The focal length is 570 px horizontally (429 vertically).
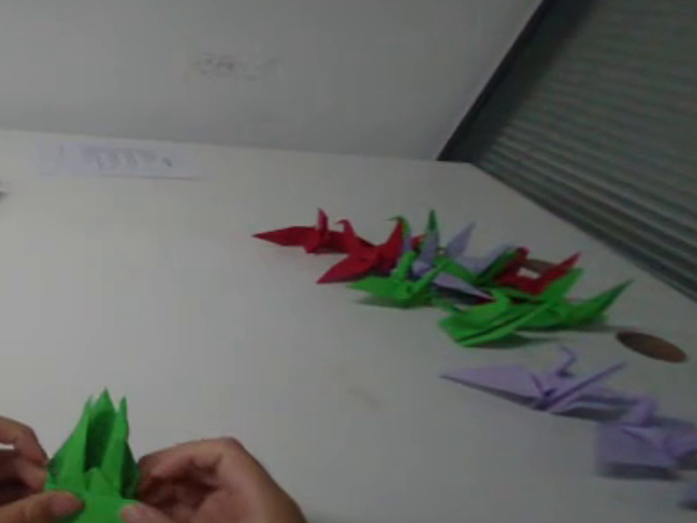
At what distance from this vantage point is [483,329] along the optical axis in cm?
67.7

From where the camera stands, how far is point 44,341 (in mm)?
461

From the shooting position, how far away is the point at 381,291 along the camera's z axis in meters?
0.70

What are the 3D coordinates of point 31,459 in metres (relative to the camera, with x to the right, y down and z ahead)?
(-0.154, 0.142, 0.268)

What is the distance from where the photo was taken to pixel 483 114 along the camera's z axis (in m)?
1.34

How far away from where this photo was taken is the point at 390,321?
26.29 inches

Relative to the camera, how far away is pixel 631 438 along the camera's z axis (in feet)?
1.93

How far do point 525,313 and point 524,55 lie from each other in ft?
2.60

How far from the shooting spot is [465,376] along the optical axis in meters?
0.62

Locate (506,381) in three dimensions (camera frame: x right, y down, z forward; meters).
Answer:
(0.119, 0.139, 0.621)

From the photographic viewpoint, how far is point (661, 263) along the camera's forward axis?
3.346ft

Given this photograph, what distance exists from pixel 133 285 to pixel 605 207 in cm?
75.1

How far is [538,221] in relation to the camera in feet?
3.61

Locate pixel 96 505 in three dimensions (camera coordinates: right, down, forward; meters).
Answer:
(-0.118, 0.170, 0.273)
